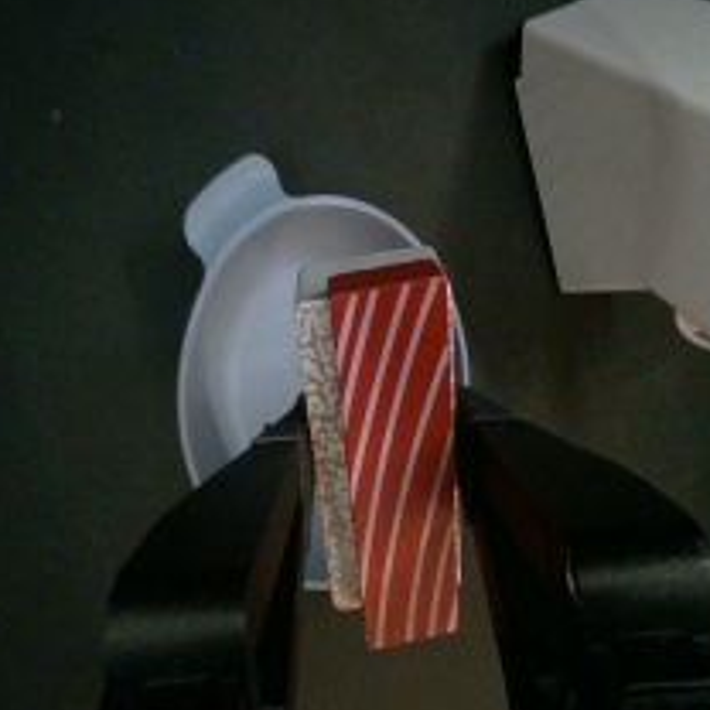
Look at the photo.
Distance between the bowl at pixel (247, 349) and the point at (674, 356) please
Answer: 27.6 centimetres
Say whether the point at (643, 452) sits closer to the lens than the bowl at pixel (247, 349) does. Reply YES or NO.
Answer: NO
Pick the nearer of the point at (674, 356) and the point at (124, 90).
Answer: the point at (124, 90)
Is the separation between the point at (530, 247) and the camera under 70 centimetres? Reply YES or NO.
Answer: YES
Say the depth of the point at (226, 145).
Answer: 29.4 centimetres
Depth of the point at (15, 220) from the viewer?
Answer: 27.6 centimetres
